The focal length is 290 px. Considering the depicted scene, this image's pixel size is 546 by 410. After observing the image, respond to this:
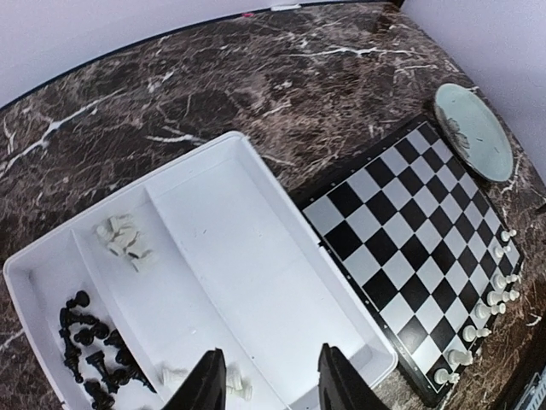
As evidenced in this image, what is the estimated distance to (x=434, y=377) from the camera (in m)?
0.24

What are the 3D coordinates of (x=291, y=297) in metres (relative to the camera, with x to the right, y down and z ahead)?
(0.024, 0.086, 0.267)

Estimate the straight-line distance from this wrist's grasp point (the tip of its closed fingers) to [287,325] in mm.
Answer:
174

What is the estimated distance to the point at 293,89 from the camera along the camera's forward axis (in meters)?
0.37

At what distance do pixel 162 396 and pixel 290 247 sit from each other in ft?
0.59

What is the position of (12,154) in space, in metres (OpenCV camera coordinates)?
(-0.317, -0.065, 0.266)

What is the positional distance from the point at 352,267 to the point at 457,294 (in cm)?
14.7

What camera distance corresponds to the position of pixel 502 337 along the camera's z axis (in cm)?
28.9

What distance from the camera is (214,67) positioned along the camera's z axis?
0.36 meters

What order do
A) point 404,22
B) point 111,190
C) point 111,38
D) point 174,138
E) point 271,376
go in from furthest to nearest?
point 404,22
point 111,38
point 174,138
point 111,190
point 271,376

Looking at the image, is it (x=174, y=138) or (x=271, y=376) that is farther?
(x=174, y=138)

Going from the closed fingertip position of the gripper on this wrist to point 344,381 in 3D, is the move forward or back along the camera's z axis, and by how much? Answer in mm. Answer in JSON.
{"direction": "back", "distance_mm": 25}

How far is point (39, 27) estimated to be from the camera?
25.6cm

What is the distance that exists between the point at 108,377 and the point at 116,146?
239mm

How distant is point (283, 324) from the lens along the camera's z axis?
257 mm

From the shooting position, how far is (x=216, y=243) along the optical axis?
0.27 metres

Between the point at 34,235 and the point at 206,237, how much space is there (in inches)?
7.51

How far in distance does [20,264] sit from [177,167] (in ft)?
0.59

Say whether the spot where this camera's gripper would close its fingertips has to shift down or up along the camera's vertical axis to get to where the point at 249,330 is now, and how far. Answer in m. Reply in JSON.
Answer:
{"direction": "down", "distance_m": 0.058}

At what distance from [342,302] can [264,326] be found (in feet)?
0.25

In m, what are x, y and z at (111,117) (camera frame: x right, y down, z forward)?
(-0.185, -0.106, 0.307)

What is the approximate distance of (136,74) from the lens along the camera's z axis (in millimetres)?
336

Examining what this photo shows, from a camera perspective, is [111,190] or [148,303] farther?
[111,190]

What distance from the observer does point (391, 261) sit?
0.28 metres

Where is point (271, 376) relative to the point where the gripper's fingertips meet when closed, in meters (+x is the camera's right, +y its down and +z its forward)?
(0.003, 0.100, 0.144)

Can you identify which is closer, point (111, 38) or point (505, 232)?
point (505, 232)

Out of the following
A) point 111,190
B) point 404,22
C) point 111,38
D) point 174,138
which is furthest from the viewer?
point 404,22
